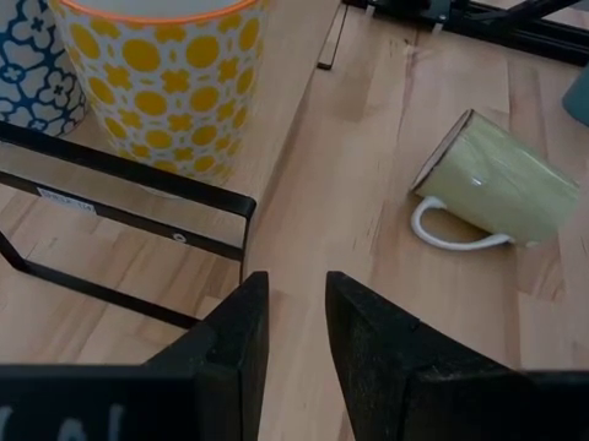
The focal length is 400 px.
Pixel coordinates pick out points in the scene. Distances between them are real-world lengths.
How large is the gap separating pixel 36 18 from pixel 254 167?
0.125 metres

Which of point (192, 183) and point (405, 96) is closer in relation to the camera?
point (192, 183)

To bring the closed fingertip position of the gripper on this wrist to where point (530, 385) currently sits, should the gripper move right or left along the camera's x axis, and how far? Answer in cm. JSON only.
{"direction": "right", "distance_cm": 1.9}

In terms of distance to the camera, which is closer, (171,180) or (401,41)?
(171,180)

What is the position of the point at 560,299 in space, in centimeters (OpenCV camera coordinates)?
(25.2, 7.6, 39.2)

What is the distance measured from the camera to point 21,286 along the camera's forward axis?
0.316m

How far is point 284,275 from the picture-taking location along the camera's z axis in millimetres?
360

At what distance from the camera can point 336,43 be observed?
58.0 centimetres

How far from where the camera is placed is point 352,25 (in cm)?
61.4

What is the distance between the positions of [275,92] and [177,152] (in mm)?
119

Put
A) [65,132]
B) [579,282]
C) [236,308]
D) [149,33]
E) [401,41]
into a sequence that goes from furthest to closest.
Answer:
[401,41] → [579,282] → [65,132] → [149,33] → [236,308]

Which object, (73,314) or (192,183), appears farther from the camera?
(73,314)

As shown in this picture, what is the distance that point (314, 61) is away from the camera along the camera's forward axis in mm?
299

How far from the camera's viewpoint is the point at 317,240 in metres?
0.386

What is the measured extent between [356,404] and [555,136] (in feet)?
1.867

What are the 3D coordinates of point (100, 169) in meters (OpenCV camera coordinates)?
(-0.090, -0.024, 0.178)

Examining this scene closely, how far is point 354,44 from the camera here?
0.585m

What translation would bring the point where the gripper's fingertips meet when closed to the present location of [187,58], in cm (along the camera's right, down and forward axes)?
(-3.9, -7.6, 2.4)

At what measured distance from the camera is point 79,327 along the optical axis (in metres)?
0.306

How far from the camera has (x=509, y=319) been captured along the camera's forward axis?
37.1cm

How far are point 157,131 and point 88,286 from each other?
0.220m

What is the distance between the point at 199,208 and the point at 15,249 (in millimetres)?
202

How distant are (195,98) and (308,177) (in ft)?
0.930

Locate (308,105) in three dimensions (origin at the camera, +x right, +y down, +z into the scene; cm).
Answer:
(1.6, -14.2, 49.5)

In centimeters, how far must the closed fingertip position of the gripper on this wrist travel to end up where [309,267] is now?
26.1

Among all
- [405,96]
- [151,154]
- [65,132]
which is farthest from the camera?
[405,96]

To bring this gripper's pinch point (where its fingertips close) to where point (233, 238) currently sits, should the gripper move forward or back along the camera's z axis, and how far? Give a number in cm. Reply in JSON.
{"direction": "forward", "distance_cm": 9.3}
